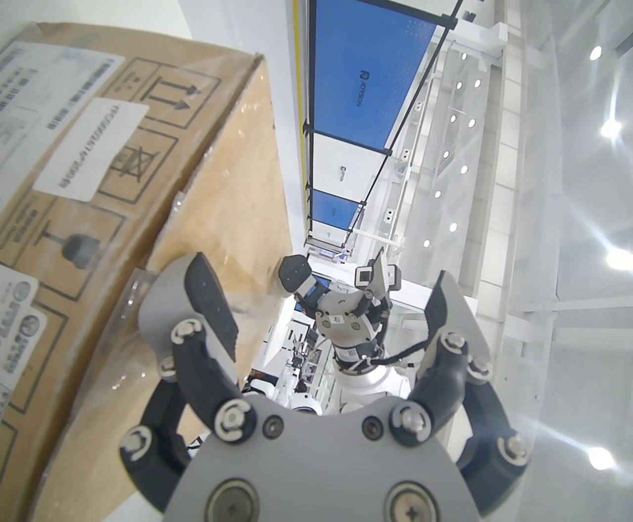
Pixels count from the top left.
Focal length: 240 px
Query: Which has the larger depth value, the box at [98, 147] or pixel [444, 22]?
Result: pixel [444, 22]
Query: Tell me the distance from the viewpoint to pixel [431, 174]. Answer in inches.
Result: 282.0
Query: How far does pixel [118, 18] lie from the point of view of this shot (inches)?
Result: 6.5
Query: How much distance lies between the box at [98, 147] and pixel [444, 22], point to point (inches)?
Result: 94.0
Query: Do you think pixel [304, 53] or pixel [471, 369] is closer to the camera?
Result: pixel [471, 369]
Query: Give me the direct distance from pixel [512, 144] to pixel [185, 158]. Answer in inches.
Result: 284.0
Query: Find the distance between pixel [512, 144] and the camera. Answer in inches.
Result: 203.6
